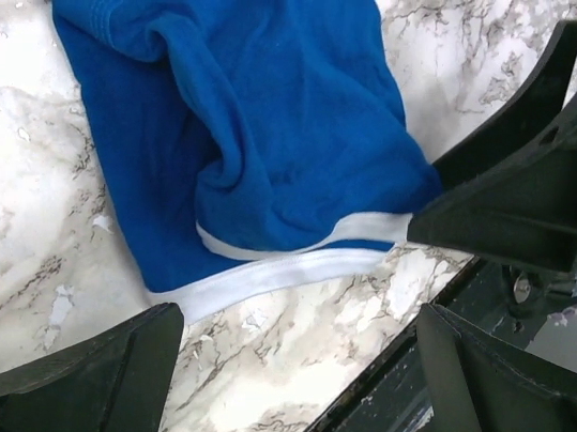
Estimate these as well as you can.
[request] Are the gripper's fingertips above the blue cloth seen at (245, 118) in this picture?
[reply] No.
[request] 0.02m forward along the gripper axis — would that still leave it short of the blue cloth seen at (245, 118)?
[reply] Yes.
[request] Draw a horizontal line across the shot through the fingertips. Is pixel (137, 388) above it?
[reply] No.
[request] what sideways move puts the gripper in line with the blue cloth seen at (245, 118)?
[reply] 0.8in to the left.
